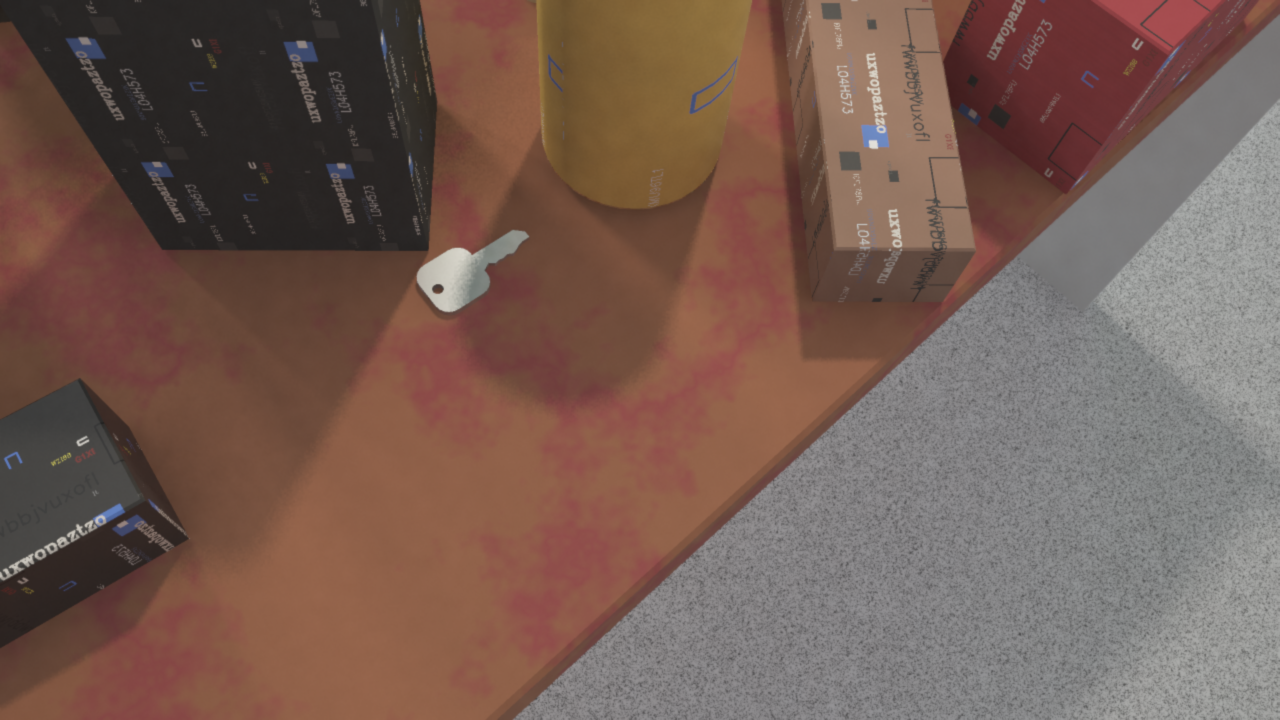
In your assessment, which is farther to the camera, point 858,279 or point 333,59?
point 858,279

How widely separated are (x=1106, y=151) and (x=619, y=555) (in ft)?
0.77

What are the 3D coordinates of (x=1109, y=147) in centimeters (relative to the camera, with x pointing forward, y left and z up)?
(40.5, -17.2, 7.8)

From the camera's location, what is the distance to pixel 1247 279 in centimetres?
128.8

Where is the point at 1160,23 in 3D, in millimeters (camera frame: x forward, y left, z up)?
(342, -161, 104)

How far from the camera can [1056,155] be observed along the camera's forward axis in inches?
15.68

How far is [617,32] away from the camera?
0.31m

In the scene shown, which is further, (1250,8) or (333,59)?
(1250,8)

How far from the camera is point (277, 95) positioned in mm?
304

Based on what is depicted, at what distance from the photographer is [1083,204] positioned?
1151 millimetres

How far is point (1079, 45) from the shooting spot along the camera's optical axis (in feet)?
1.18

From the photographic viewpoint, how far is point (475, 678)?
1.063 ft

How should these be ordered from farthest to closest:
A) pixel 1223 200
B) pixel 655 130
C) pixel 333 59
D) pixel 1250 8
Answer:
pixel 1223 200
pixel 1250 8
pixel 655 130
pixel 333 59

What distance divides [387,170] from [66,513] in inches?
5.21

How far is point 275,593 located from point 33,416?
8.4 cm

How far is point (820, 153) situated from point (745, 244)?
0.04 meters

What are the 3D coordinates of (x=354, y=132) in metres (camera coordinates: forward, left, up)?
(0.320, 0.083, 0.066)

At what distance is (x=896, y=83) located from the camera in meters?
0.38

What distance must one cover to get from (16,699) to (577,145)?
0.774 ft

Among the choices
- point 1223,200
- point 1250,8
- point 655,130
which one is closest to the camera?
point 655,130

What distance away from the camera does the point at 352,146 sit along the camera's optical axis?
326mm
